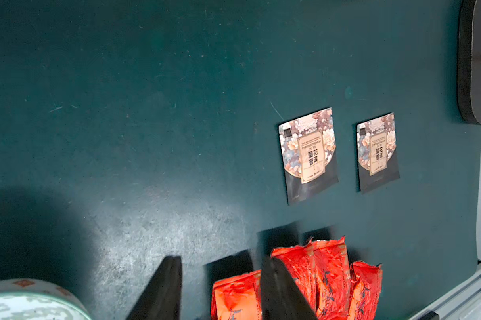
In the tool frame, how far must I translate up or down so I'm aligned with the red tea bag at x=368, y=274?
Move the gripper 21.8 cm down.
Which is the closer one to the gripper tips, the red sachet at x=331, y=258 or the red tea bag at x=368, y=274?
The red sachet is closer.
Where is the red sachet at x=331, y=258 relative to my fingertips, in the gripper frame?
The gripper should go 12.4 cm right, 17.9 cm down and 14.5 cm forward.
